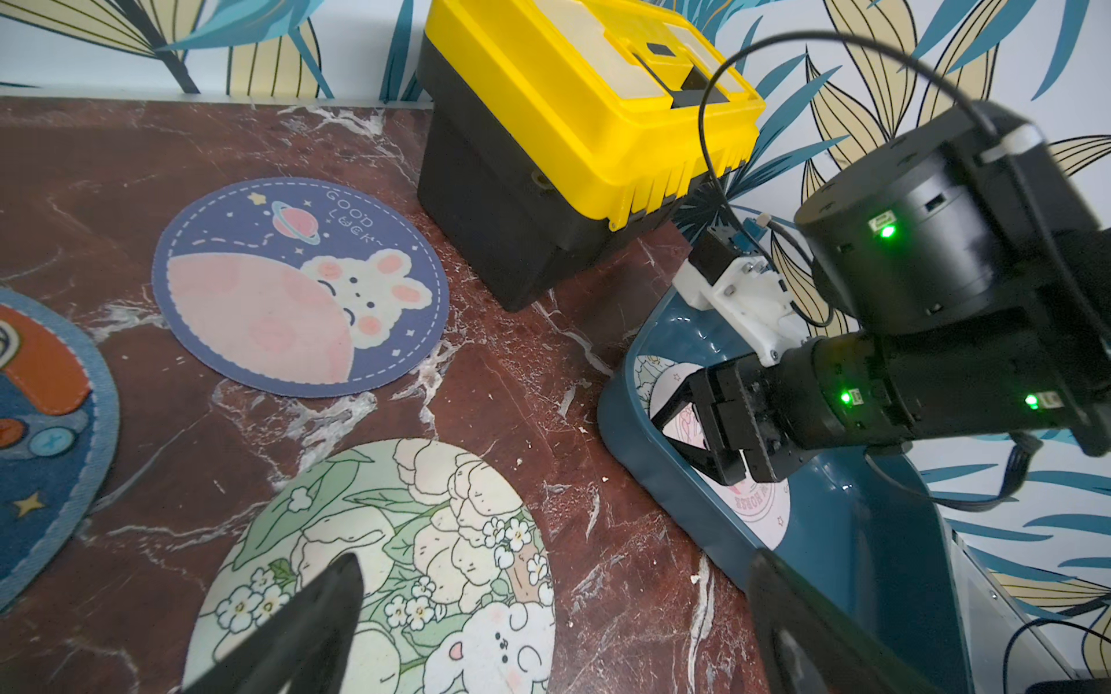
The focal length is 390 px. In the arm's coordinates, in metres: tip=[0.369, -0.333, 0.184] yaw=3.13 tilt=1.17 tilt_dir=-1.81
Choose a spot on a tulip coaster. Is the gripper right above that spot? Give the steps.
Tulip coaster: pixel (403, 502)
Where the gripper would land: (410, 615)
Gap right in the picture ≈ -0.017 m
Gap up in the picture ≈ 0.053 m
Picture right, in the arm's axes = (cos(yaw), sin(yaw)) = (cos(3.13), sin(3.13)) = (-1.000, 0.012)
Picture up, in the arm's axes = (-sin(yaw), cos(yaw)) = (-0.012, -1.000)
Move = gap right * picture right + gap up * picture up = -0.017 * (-1.000, 0.012) + 0.053 * (-0.012, -1.000) = (0.016, -0.053) m
Goal = tip + move = (0.369, -0.333) + (0.016, -0.053) = (0.385, -0.386) m
Length of the move = sqrt(0.016^2 + (-0.053)^2) = 0.055 m
Lined up (within 0.02 m)? 0.055 >= 0.02, so no
